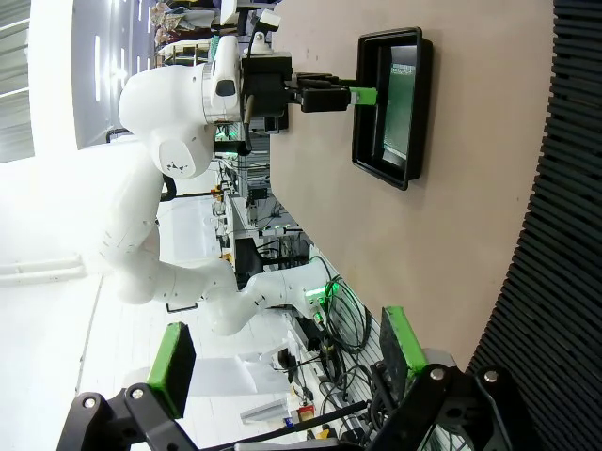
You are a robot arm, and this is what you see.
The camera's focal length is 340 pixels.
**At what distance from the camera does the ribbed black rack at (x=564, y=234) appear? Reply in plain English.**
Close to 7.9 inches.

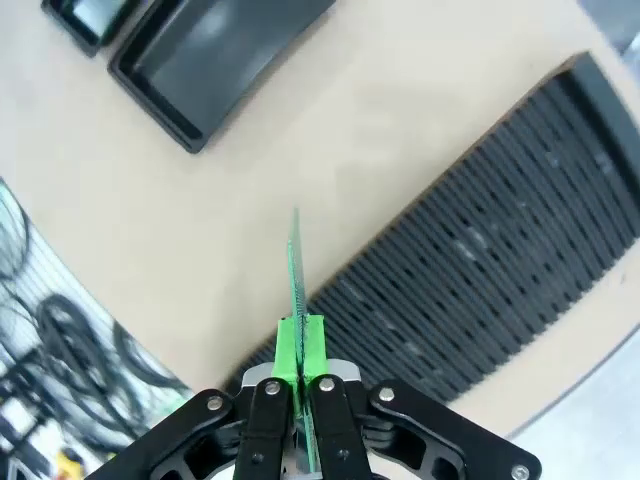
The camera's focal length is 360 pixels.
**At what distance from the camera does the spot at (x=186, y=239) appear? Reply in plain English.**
Close to 13.3 inches.

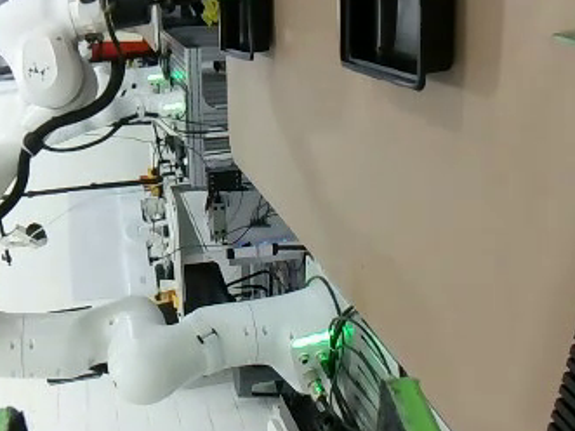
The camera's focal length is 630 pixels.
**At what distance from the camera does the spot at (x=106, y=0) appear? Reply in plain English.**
Close to 30.8 inches.

